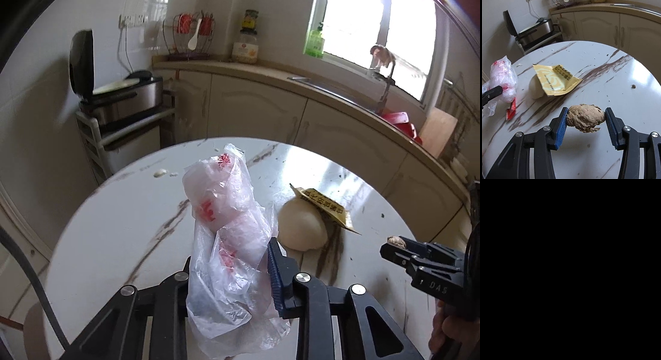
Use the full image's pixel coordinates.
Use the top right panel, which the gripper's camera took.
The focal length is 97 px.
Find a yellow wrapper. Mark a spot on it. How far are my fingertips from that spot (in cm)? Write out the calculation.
Where the fingertips would meet: pixel (586, 112), depth ~ 12.9 cm
Yellow wrapper: pixel (555, 80), depth ~ 19.1 cm
Forward = object depth - fingertip depth = 19.1 - 12.9 = 6.2 cm
Right of the fingertips ~ -6.2 cm
Down from the fingertips ~ -4.7 cm
Distance = sqrt(forward**2 + right**2 + down**2) = sqrt(6.2**2 + (-6.2)**2 + (-4.7)**2) = 9.9 cm
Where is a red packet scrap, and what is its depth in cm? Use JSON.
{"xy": [511, 110], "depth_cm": 16.5}
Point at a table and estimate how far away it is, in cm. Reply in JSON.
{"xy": [641, 94], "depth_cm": 16.2}
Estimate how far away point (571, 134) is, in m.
0.139
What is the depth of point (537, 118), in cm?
16.3
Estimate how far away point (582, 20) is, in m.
0.676
